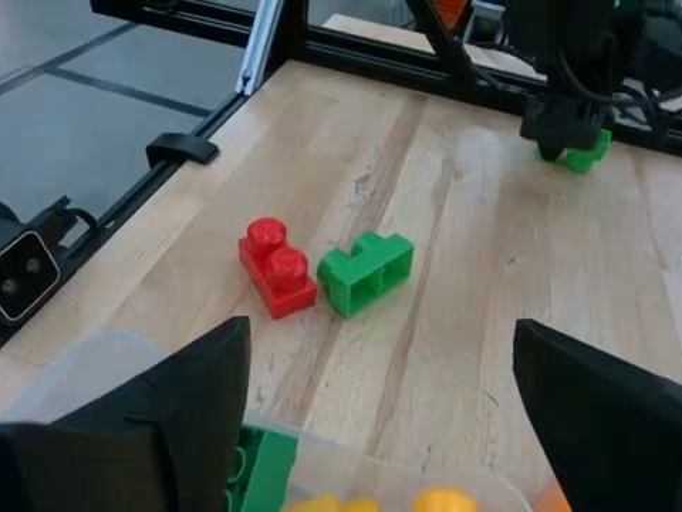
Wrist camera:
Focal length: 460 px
From this vantage point, how far off is the green brick located at (360, 275)? Tell me briefly.
Somewhere near 29 cm.

How long do you think the green brick located at (360, 275) is? Tell me briefly.
Somewhere around 7 cm.

Width of the green brick located at (360, 275) greater than 11 cm? (yes/no)
No.

